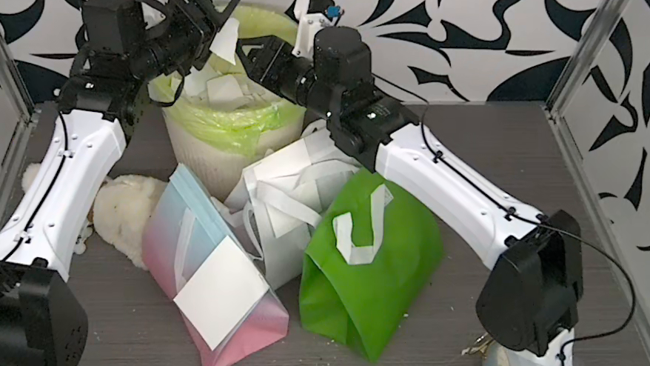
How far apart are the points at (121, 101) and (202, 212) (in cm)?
24.2
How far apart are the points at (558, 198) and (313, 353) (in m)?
0.608
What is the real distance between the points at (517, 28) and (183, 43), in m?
0.766
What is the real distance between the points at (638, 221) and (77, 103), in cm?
97.8
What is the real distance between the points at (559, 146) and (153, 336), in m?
0.926
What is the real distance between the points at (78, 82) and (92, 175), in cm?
11.5
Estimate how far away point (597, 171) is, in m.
1.170
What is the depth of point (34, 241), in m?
0.491
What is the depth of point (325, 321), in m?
0.877
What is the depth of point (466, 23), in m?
1.147
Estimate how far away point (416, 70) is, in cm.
123.5
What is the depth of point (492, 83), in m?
1.249
